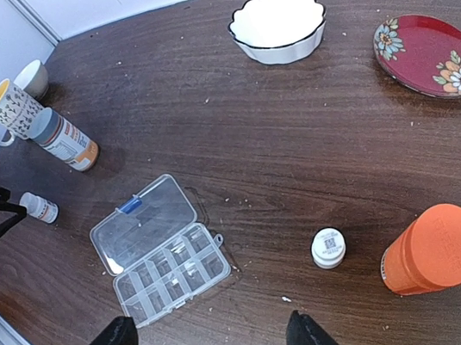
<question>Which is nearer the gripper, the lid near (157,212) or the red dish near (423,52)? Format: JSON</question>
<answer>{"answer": "lid"}</answer>
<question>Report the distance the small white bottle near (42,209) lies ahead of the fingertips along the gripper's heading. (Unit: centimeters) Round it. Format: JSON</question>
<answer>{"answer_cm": 28}</answer>
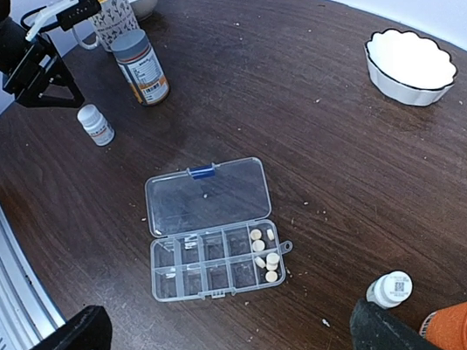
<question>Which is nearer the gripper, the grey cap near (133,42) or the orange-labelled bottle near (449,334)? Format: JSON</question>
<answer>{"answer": "orange-labelled bottle"}</answer>
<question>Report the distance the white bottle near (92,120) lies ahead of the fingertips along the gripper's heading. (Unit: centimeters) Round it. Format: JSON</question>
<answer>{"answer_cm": 30}</answer>
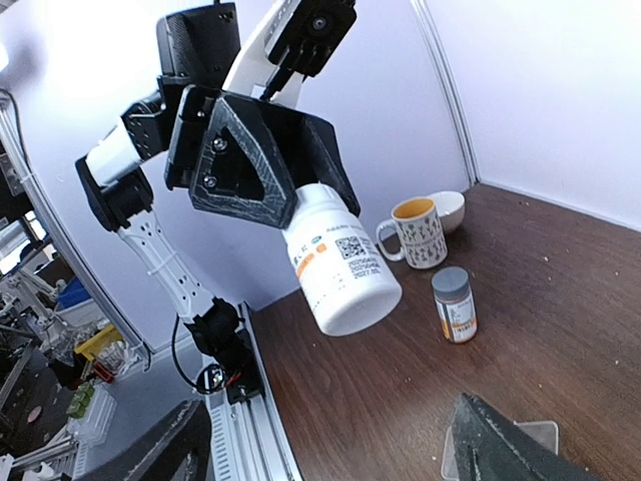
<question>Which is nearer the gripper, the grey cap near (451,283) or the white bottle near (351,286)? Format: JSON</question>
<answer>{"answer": "white bottle"}</answer>
